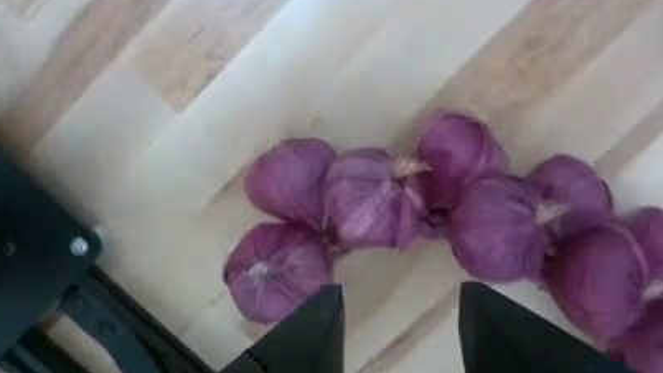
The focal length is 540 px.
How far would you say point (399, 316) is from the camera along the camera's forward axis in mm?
310

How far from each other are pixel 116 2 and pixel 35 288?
0.513ft

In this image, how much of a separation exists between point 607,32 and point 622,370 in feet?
0.872

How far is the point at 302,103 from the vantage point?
11.57 inches

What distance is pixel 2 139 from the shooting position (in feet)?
0.991

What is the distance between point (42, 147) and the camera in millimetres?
302

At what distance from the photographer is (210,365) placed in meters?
0.318

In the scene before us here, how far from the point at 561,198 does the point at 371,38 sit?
12.7cm

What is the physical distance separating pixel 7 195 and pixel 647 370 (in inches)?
13.11

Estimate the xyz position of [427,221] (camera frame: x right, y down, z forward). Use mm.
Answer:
(47, 17, 257)

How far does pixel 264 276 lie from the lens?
24.3cm

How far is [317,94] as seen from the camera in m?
0.293

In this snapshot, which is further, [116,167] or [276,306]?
[116,167]

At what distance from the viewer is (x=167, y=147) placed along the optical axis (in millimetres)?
300

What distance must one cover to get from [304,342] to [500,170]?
0.200 m

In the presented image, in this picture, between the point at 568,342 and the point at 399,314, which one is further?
the point at 399,314

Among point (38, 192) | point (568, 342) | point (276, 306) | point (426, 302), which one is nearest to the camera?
point (568, 342)

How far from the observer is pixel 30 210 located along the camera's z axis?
282 mm

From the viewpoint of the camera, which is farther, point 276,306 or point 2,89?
point 2,89

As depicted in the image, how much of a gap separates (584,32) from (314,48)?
0.145 meters

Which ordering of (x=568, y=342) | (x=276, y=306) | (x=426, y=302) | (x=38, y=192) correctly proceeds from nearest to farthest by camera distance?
1. (x=568, y=342)
2. (x=276, y=306)
3. (x=38, y=192)
4. (x=426, y=302)

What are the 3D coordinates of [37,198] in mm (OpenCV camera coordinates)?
(-153, 7, 282)

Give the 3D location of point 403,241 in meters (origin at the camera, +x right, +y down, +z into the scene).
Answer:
(0.033, 0.025, 0.242)
